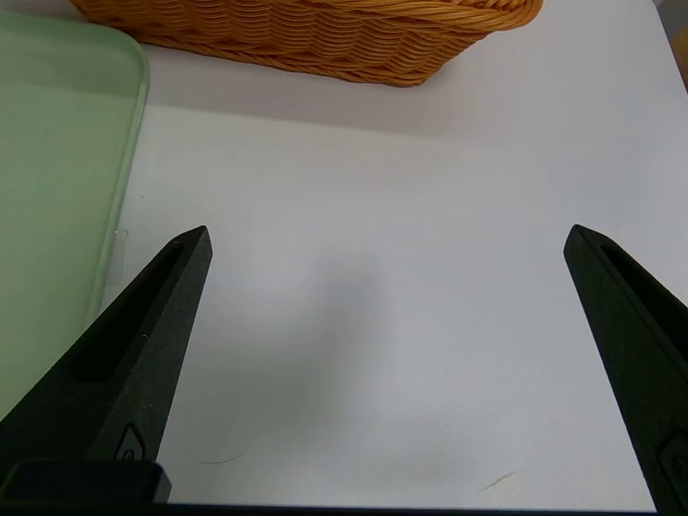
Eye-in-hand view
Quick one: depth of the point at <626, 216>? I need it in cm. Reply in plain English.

From where the picture was taken, the point at <626, 216> is about 31.5cm away.

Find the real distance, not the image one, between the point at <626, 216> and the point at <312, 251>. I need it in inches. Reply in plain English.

Between the point at <626, 216> and the point at <312, 251>, the distance is 8.6in.

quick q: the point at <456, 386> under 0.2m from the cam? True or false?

false

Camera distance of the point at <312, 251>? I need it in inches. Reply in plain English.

Looking through the camera, the point at <312, 251> is about 10.3in away.

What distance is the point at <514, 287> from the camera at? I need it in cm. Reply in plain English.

The point at <514, 287> appears at a camera distance of 27.5cm.

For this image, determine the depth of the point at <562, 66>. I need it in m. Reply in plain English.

The point at <562, 66> appears at a camera distance of 0.369m.

